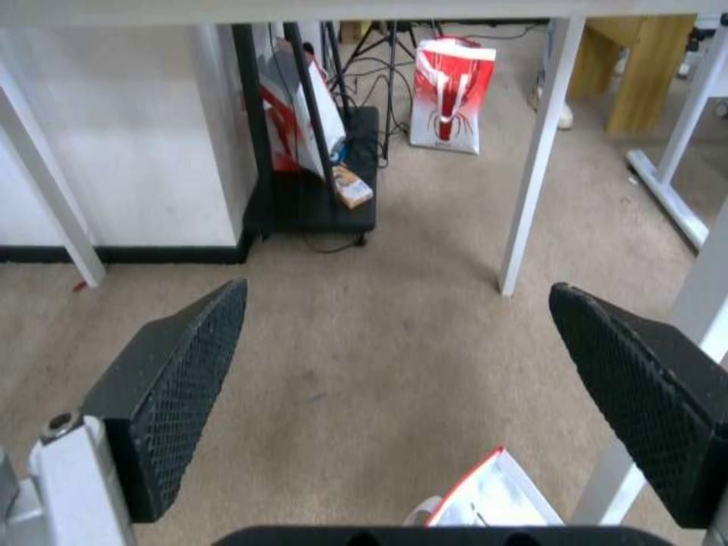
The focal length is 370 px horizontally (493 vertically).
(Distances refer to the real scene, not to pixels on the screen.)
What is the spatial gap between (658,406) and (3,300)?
1501mm

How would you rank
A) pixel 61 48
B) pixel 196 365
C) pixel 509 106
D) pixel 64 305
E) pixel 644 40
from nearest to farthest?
pixel 196 365 → pixel 61 48 → pixel 64 305 → pixel 644 40 → pixel 509 106

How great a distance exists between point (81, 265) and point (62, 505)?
127.1 cm

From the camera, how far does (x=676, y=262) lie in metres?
1.135

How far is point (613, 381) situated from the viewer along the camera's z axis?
94 mm

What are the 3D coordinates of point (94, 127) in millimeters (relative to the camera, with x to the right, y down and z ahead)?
(-699, -283, 932)

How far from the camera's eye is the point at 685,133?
120.4cm

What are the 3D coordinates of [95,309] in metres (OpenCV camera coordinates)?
(-0.777, 0.075, 1.043)

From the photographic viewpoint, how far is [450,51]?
4.634 feet

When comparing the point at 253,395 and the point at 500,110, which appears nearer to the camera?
the point at 253,395

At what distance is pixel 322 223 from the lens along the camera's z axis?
1158mm

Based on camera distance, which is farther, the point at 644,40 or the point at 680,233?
the point at 644,40

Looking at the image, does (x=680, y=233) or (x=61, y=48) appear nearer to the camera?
(x=61, y=48)

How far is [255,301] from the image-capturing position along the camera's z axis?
1.044 meters

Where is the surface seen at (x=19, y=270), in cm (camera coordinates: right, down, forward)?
(-108.9, -1.1, 113.9)

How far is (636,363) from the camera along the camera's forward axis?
86 millimetres

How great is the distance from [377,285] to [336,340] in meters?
0.194

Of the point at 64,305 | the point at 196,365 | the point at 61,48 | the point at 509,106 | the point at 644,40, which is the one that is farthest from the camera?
the point at 509,106

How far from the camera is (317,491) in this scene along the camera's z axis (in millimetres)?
735

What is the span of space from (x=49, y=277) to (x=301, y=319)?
0.811 metres

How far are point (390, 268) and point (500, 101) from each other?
45.52 inches

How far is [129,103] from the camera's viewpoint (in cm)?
90.0

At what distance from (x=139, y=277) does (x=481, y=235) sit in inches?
42.98
